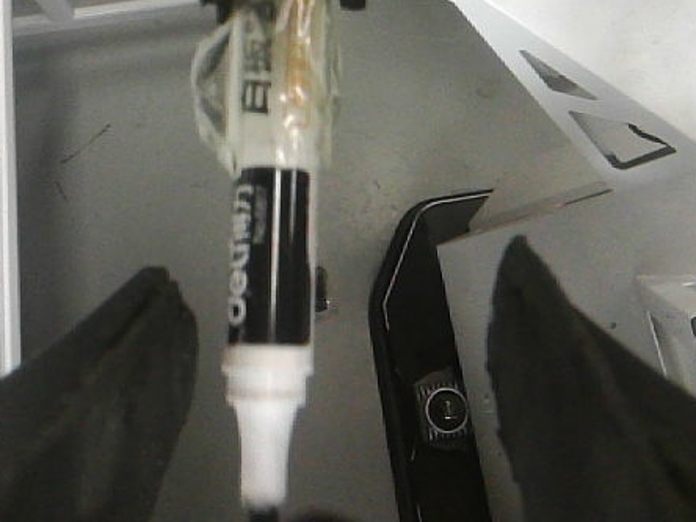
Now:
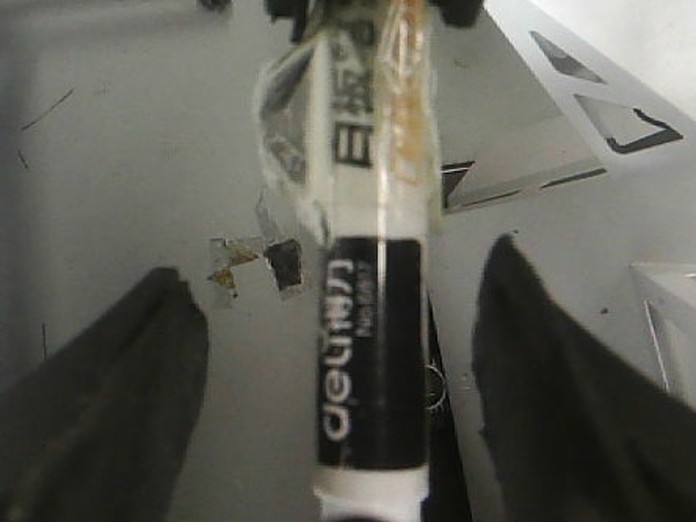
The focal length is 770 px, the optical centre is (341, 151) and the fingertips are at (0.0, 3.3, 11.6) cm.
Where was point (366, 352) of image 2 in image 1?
[261, 258]
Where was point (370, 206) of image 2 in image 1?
[267, 142]
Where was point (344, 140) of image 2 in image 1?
[249, 93]
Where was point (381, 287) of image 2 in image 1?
[276, 207]
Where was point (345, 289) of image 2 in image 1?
[246, 207]
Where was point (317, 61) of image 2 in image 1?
[233, 35]
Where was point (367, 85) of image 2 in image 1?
[267, 50]
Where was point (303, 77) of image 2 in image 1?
[225, 49]
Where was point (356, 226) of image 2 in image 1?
[257, 159]
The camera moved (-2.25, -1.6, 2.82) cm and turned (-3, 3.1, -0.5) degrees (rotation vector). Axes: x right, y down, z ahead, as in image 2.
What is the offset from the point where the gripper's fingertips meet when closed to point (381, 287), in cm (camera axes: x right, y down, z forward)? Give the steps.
In image 1: (276, 207)
Lens distortion: small
Corrected for the turn = (276, 207) rotated by (3, -3.1, 0.5) degrees = (234, 166)
Shift in x = 234 - 381 = -147 px
Pixels from centre = 234 - 341 = -107 px
Depth = (focal length · move right - pixels from centre · move ahead) / shift = (770 · (-2.25) - (-107) · 2.82) / (-147) = (-1732.5 - (-301.74)) / (-147) = -1430.76 / (-147) = 9.7 cm
Right of the camera = (x - centre x) · depth / focal length = (381 - 341) · 9.7 / 770 = 0.5 cm
Down from the camera = (y - centre y) · depth / focal length = (287 - 151) · 9.7 / 770 = 1.7 cm
From the fingertips = (right, down, depth) - fingertips = (0.5, 1.7, 9.7) - (0.0, 3.3, 11.6) = (0.5, -1.6, -1.9) cm
Between the fingers? no
